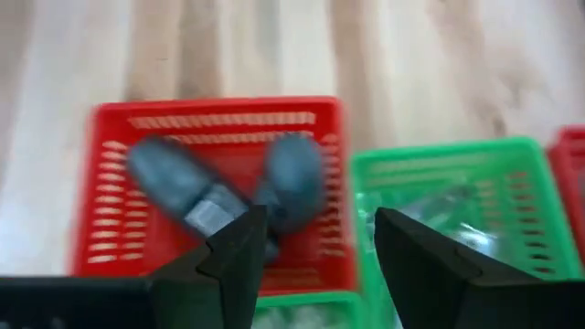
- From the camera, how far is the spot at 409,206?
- Maybe 21.1cm.
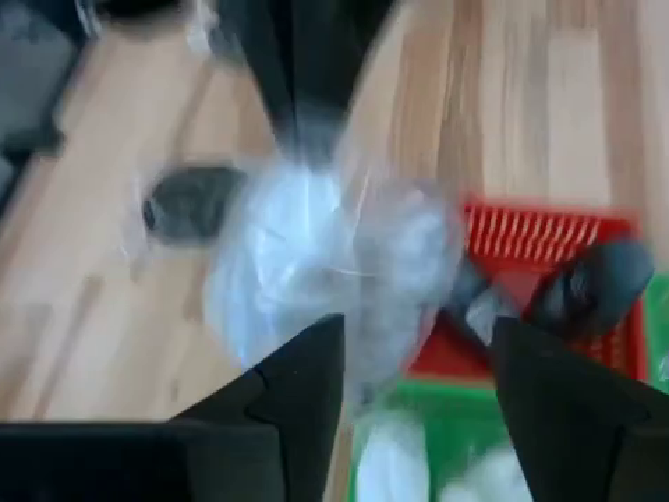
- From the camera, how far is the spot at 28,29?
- Maybe 51.2cm.
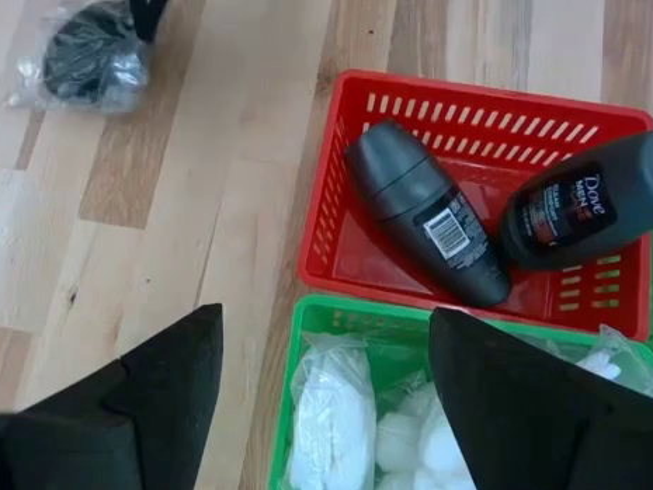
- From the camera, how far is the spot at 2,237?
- Maybe 26.7cm.
